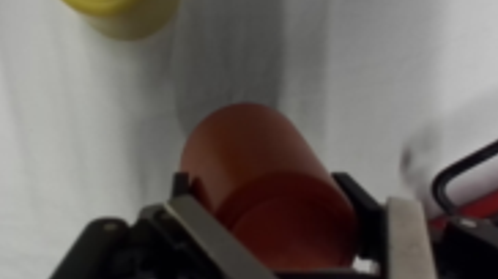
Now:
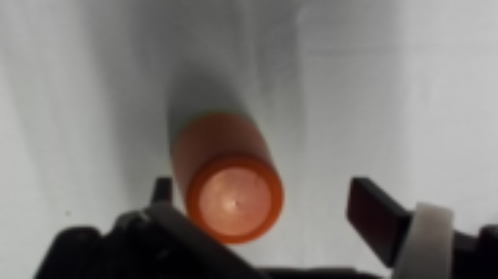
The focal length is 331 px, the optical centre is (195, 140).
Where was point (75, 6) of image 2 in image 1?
out of view
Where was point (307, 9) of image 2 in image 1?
out of view
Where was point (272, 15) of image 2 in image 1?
out of view
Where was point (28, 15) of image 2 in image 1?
out of view
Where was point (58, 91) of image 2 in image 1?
out of view
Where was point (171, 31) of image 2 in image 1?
out of view
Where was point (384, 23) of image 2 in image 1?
out of view
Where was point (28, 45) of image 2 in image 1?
out of view
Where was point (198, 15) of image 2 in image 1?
out of view
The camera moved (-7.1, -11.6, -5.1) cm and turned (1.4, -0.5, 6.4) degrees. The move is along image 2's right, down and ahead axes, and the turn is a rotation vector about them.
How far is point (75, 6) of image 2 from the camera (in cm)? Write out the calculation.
Match in image 1: out of view, so can't triangulate
Estimated depth ≈ 24.7 cm
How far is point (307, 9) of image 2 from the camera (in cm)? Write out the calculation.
Match in image 1: out of view, so can't triangulate
Estimated depth ≈ 25.6 cm
